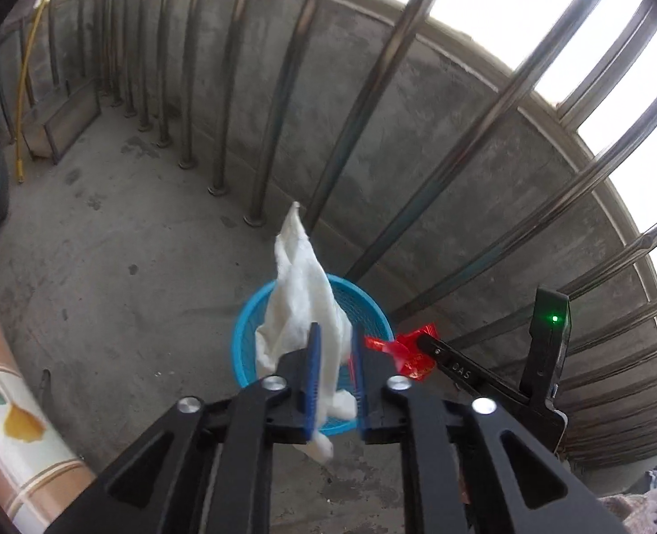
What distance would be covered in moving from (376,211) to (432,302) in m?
0.26

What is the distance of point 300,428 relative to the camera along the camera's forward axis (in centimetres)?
6.6

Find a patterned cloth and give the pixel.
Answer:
[16, 405]

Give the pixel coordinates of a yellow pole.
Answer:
[20, 113]

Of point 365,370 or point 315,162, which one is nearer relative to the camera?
point 365,370

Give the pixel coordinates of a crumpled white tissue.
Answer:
[300,292]

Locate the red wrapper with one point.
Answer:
[408, 351]

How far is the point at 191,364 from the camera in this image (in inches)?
20.40

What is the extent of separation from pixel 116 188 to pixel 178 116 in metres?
0.30

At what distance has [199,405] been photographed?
67 millimetres

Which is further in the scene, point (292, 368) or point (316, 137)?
point (316, 137)

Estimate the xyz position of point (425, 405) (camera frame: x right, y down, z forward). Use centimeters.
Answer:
(2.7, 3.9, 6.7)

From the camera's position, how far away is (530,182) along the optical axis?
38.6 centimetres

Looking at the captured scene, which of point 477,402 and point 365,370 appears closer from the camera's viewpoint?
point 477,402

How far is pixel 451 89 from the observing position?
365 millimetres

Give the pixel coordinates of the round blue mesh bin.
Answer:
[246, 337]

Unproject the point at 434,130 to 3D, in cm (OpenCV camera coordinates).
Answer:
(19.2, -25.1, 43.8)

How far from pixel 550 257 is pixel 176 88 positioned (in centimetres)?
105.6

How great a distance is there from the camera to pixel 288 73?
0.38 m

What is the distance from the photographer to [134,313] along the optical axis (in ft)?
1.70

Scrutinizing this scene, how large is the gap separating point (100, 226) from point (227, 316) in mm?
456

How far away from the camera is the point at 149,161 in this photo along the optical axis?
704 mm

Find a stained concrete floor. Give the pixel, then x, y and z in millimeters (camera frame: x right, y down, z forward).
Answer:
[124, 256], at (-517, -25, 563)
